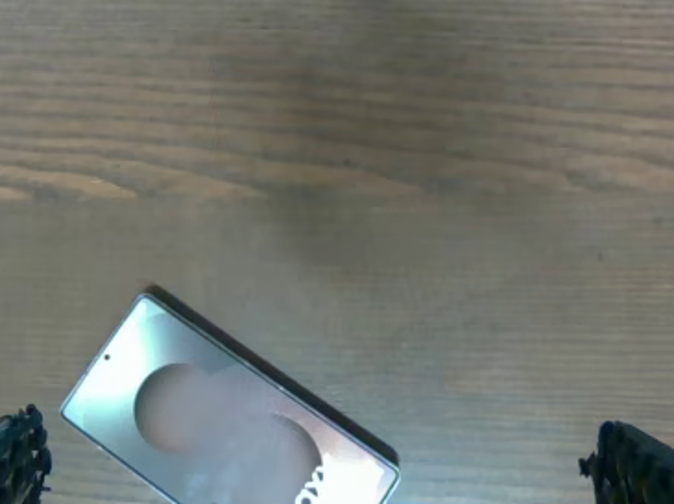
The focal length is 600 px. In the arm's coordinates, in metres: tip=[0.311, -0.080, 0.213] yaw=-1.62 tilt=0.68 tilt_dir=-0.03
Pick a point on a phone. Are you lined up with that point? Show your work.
Phone: at (228, 438)
Going straight down, the gripper lands at: (333, 402)
Gap right in the picture ≈ -0.053 m
Gap up in the picture ≈ -0.018 m
Picture right, in the arm's axes = (cos(yaw), sin(yaw)) = (cos(-1.62), sin(-1.62)) = (-0.049, -0.999)
Picture up, in the arm's axes = (-sin(yaw), cos(yaw)) = (0.999, -0.049)
Move = gap right × picture right + gap up × picture up = -0.053 × (-0.049, -0.999) + (-0.018) × (0.999, -0.049) = (-0.015, 0.054) m
Goal = tip + move = (0.311, -0.080) + (-0.015, 0.054) = (0.296, -0.026) m
Length of the move = √((-0.015)² + 0.054²) = 0.056 m
Lined up (within 0.02 m)? 0.056 ≥ 0.02, so no
